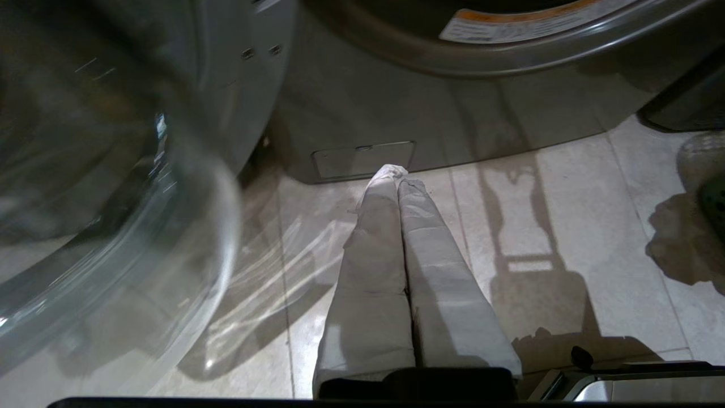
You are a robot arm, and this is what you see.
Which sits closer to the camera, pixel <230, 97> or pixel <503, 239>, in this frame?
pixel <230, 97>

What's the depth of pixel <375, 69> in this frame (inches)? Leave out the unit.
16.8

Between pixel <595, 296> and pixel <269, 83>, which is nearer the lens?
pixel <269, 83>

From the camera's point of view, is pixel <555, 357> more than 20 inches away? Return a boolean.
True

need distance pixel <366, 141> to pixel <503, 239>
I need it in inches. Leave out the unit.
13.5

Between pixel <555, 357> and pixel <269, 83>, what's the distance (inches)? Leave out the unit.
25.3

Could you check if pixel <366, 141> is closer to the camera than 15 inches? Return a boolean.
False

